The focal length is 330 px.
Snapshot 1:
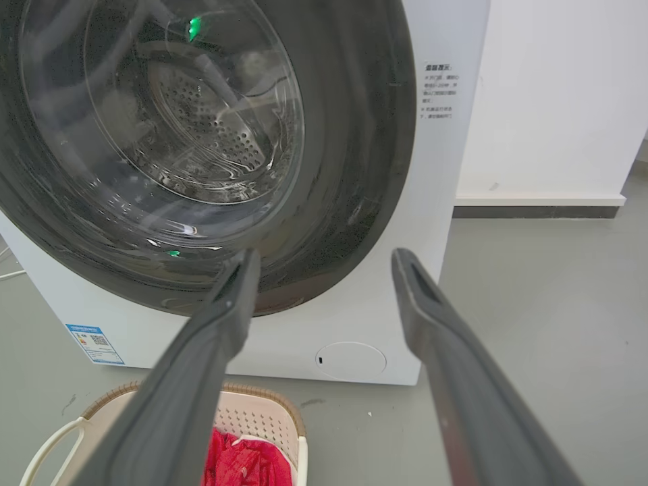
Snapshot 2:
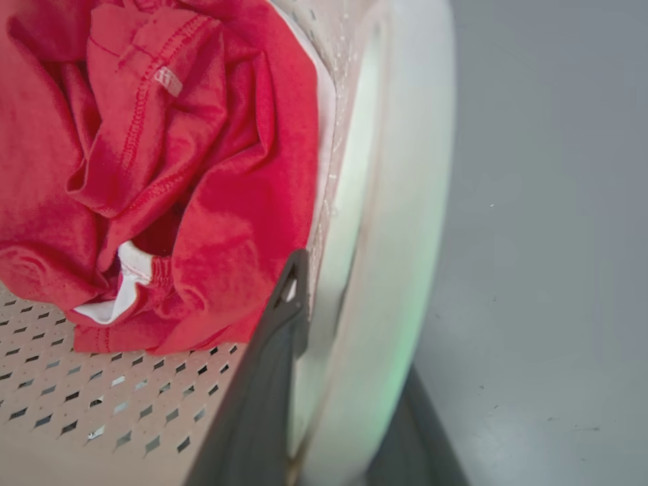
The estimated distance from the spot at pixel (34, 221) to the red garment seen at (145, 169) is 2.8 in.
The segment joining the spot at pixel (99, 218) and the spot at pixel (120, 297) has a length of 1.8 in.
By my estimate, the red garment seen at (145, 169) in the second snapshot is 6.8 in from the camera.
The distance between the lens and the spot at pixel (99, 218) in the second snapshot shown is 7.3 in.
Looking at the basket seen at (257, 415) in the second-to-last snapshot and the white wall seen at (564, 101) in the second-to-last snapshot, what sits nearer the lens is the basket.
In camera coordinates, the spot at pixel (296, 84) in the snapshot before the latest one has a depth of 11.4 in.
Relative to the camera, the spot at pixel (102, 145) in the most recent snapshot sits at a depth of 6.5 in.
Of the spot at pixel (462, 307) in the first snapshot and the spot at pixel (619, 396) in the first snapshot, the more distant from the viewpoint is the spot at pixel (462, 307) in the first snapshot.
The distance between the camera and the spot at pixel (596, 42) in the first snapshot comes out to 27.2 in.
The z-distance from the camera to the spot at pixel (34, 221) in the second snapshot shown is 6.9 in.
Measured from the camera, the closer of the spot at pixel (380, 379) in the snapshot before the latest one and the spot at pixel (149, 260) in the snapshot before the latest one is the spot at pixel (149, 260) in the snapshot before the latest one.
